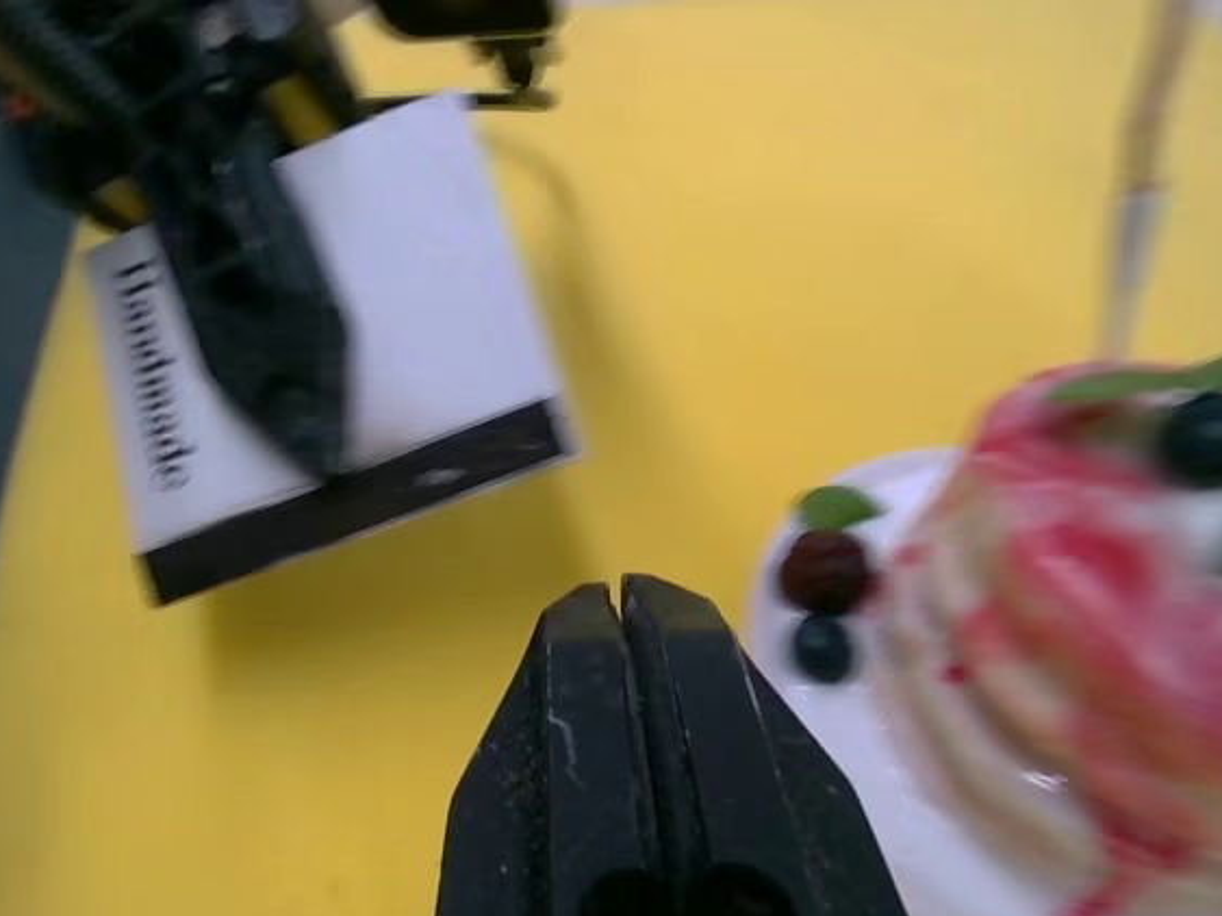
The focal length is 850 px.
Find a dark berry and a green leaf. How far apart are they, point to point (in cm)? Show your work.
Dark berry: at (823, 574), depth ≈ 17.8 cm
Green leaf: at (834, 509), depth ≈ 19.5 cm
Difference across the image ≈ 1.6 cm
Depth difference = 19.5 - 17.8 = 1.7 cm
Distance = √(difference across the image² + depth difference²) = √(1.6² + 1.7²) = 2.3 cm
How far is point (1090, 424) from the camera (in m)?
0.136
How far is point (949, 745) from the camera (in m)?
0.152
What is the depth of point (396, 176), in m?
0.160
